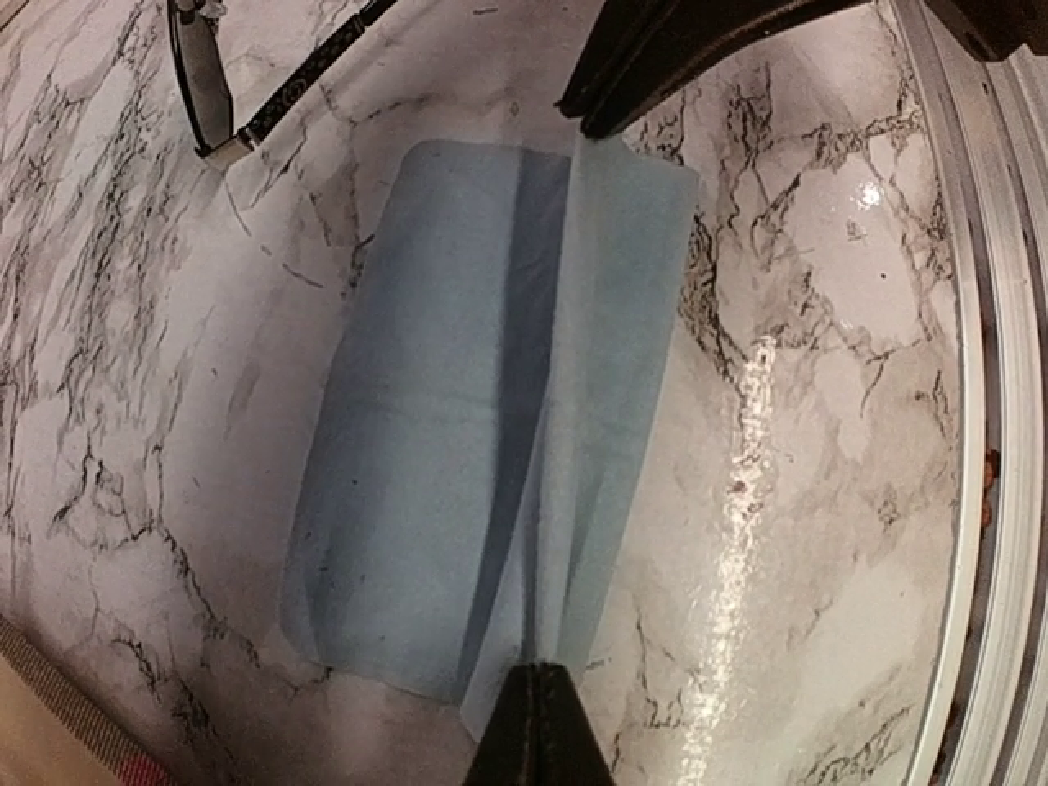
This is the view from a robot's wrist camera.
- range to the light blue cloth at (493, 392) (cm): 12.4
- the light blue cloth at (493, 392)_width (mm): 74
